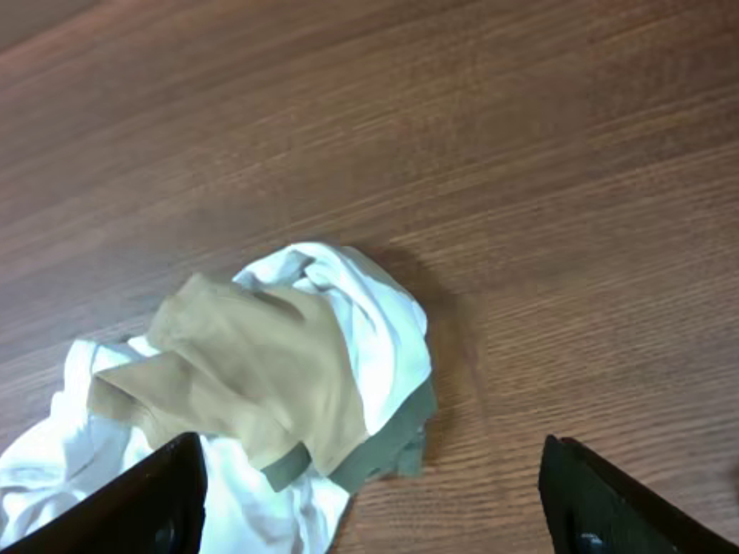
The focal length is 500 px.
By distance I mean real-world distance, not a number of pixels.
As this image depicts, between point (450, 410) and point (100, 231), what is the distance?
0.24m

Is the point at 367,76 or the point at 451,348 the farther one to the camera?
the point at 367,76

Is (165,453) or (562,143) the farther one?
(562,143)

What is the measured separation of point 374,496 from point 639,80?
0.25 metres

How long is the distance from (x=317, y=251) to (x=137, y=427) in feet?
0.44

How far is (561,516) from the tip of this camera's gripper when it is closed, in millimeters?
33

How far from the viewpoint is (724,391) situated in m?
0.21

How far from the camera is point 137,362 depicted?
0.810 ft

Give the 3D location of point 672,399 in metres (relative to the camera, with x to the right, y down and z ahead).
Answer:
(0.135, 0.055, 0.218)

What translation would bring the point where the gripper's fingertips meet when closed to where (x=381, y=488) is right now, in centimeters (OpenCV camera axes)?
(0.3, 6.9, 14.9)

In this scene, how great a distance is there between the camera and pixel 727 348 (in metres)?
0.21

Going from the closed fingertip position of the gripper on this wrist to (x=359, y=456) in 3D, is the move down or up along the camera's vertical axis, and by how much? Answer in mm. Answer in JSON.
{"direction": "down", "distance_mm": 44}

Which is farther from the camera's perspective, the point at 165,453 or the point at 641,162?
the point at 641,162

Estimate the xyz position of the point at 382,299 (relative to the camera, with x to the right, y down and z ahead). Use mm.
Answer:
(6, 10, 220)

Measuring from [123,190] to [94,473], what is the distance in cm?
16.9

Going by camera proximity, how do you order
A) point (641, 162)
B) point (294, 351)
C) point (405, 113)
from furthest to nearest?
point (405, 113) > point (641, 162) > point (294, 351)

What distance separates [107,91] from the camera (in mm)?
341

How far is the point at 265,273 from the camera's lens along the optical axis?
252 millimetres

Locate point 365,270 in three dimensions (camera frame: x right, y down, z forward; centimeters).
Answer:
(-0.1, -0.3, 23.0)

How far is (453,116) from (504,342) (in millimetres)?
125

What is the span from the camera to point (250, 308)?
22.4cm

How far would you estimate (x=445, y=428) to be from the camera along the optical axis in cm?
24.1

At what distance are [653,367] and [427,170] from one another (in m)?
0.15

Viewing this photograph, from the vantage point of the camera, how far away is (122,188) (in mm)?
322

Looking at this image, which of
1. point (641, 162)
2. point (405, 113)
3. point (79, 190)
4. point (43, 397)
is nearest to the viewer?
point (641, 162)

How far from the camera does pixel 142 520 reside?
0.07 metres

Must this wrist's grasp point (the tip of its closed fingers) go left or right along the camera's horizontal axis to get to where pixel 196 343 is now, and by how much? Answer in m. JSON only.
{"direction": "left", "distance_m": 0.081}
